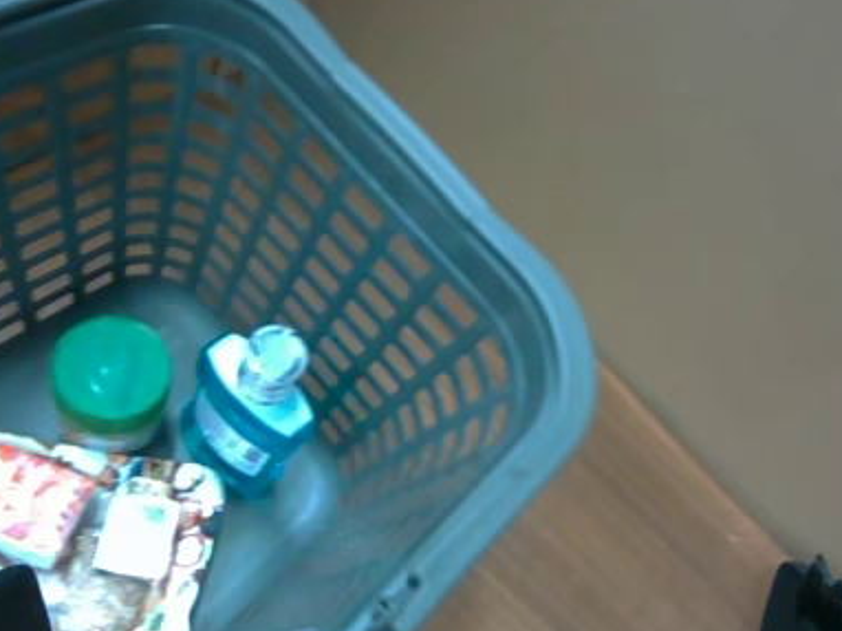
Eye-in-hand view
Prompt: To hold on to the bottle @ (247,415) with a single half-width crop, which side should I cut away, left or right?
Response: right

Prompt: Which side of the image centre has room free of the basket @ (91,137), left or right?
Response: right

